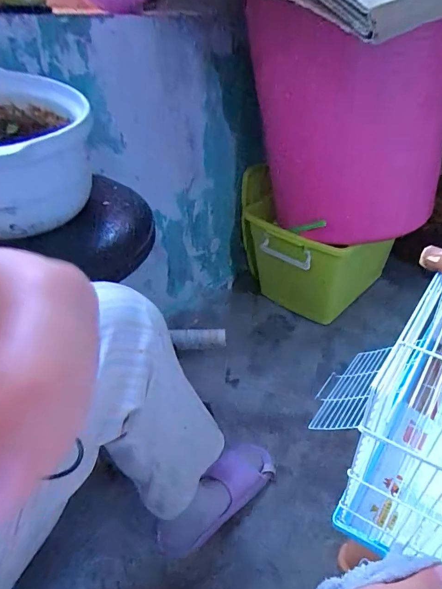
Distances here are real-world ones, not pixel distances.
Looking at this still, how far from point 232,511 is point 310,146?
799 mm

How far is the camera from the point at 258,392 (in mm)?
905

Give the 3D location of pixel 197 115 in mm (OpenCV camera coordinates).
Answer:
(-35, -397, 966)

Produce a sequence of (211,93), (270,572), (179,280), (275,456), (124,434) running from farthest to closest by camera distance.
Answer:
(179,280), (211,93), (275,456), (270,572), (124,434)

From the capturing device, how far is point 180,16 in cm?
79.4

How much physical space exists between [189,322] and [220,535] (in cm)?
64.1

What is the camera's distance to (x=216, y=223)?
110.9 centimetres

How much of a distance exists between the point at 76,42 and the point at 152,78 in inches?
6.04

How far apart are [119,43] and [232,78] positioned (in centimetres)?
22.2

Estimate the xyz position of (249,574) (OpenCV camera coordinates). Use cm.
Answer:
(5.1, 51.9, 58.6)

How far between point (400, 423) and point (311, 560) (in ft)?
1.18

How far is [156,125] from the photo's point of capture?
97.3 cm

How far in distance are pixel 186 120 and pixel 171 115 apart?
34mm

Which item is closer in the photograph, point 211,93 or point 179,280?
point 211,93

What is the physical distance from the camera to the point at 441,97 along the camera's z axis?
69.4cm

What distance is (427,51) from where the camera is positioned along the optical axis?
0.59 m

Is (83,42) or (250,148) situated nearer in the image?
(83,42)

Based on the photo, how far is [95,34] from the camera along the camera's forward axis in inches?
34.13

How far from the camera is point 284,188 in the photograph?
3.310 feet

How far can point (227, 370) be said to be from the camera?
96.8 centimetres

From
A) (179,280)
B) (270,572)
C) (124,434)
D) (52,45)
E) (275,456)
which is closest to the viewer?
(124,434)

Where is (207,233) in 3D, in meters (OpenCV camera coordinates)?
(-0.021, -0.152, 1.096)

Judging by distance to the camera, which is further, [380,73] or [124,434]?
[380,73]
